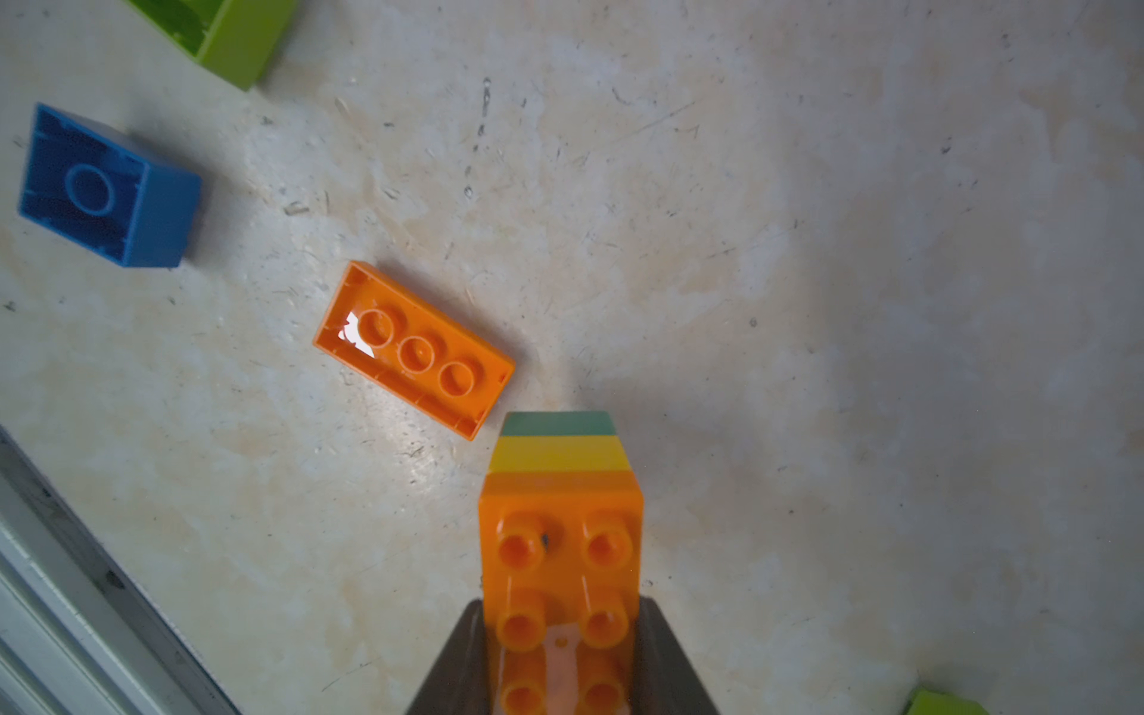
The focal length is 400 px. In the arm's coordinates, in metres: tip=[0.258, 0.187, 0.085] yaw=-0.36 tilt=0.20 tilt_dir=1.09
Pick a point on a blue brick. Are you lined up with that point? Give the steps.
Blue brick: pixel (109, 195)
Going straight down, the gripper lands at: (566, 609)
Offset right in the picture ≈ -0.136 m
Offset up in the picture ≈ 0.093 m
Picture right, in the arm's axes = (cos(yaw), sin(yaw)) = (cos(-0.36), sin(-0.36)) = (0.936, -0.352)
Picture up, in the arm's axes = (-sin(yaw), cos(yaw)) = (0.352, 0.936)
Move = offset right × picture right + offset up × picture up = -0.136 × (0.936, -0.352) + 0.093 × (0.352, 0.936) = (-0.095, 0.135) m
Goal = tip + move = (0.258, 0.187) + (-0.095, 0.135) = (0.163, 0.322) m
Length of the move = √((-0.095)² + 0.135²) = 0.165 m
Lined up (within 0.02 m)? 0.165 ≥ 0.02, so no
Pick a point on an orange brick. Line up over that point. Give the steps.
Orange brick: pixel (383, 331)
Going straight down, the gripper lands at: (566, 609)
Offset right in the picture ≈ -0.064 m
Offset up in the picture ≈ 0.052 m
Picture right, in the arm's axes = (cos(yaw), sin(yaw)) = (cos(-0.36), sin(-0.36)) = (0.936, -0.352)
Picture up, in the arm's axes = (-sin(yaw), cos(yaw)) = (0.352, 0.936)
Move = offset right × picture right + offset up × picture up = -0.064 × (0.936, -0.352) + 0.052 × (0.352, 0.936) = (-0.042, 0.071) m
Goal = tip + move = (0.258, 0.187) + (-0.042, 0.071) = (0.216, 0.258) m
Length of the move = √((-0.042)² + 0.071²) = 0.082 m
Lined up before moving (within 0.02 m)? 0.082 ≥ 0.02, so no
